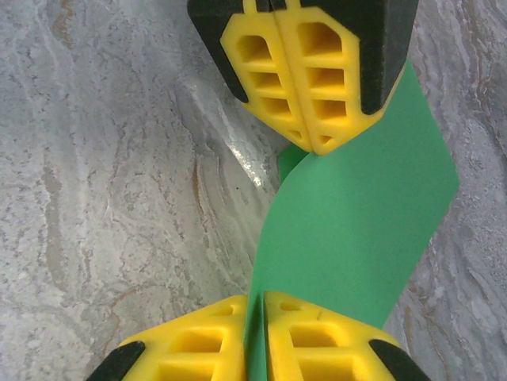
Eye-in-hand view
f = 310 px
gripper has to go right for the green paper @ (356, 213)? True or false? true
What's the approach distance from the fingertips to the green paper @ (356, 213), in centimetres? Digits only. 6.9
